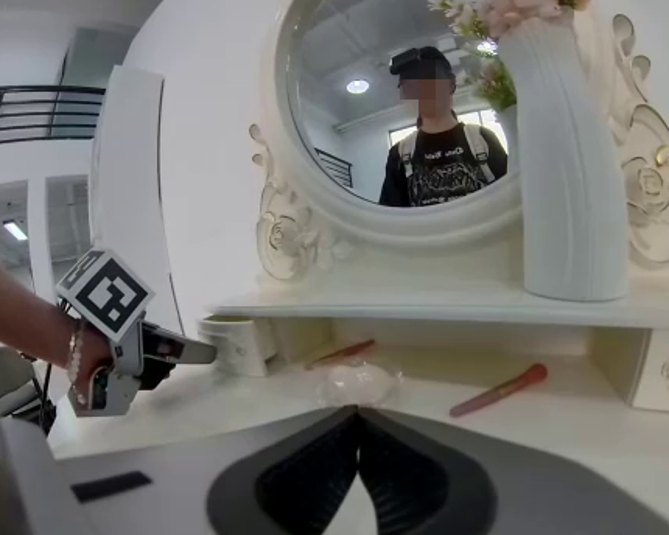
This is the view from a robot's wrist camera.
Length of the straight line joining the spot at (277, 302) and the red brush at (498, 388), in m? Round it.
Roughly 0.26 m in a straight line.
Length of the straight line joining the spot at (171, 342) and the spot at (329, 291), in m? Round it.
Roughly 0.21 m in a straight line.
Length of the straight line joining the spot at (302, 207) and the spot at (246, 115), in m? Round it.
Roughly 0.28 m in a straight line.
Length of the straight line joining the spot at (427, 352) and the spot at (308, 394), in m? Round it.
Roughly 0.16 m in a straight line.
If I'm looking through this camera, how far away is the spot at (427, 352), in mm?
It's 277 mm away.
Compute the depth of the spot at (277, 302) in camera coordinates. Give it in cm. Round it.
Estimated at 30 cm.
